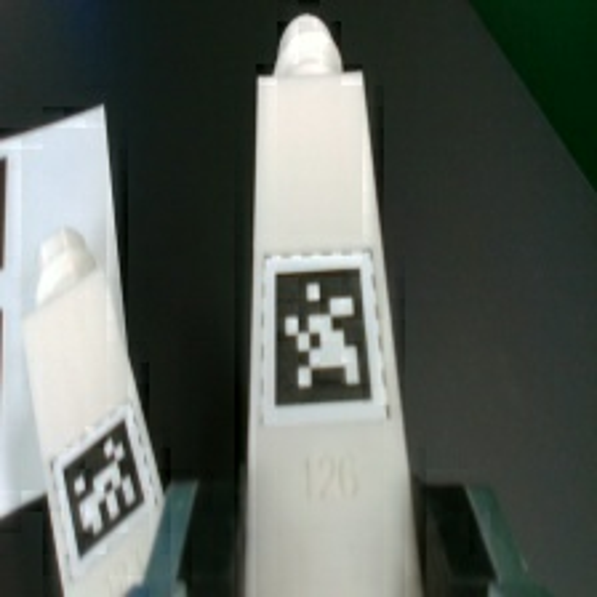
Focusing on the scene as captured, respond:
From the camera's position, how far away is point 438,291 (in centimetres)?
20.5

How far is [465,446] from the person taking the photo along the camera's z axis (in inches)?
6.90

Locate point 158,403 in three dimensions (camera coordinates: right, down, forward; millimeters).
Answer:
(-60, 26, 175)

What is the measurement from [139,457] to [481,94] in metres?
0.232

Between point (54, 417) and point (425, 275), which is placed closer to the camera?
point (54, 417)

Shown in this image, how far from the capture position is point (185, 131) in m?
0.239

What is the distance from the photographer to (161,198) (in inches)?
8.59

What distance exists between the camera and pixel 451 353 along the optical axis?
0.631 ft

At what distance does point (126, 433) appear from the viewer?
0.137 meters

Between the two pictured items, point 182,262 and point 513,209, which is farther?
point 513,209

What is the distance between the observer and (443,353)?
0.630 feet

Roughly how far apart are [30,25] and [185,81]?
0.348 feet

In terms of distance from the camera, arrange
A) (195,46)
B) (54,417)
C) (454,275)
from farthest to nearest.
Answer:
(195,46) > (454,275) > (54,417)

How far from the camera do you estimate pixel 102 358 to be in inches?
5.76

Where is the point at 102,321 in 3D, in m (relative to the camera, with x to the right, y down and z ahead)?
(-0.072, 0.006, 0.151)

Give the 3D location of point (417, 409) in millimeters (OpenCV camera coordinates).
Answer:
(49, 28, 180)

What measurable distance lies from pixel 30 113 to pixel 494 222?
0.846 feet

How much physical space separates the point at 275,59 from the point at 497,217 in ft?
0.466

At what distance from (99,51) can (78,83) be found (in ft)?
0.068

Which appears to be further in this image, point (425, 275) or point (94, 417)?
point (425, 275)

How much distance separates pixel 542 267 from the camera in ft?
0.702

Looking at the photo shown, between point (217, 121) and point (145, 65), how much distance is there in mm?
55

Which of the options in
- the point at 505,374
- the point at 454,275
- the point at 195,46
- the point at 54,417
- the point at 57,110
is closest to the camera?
the point at 54,417
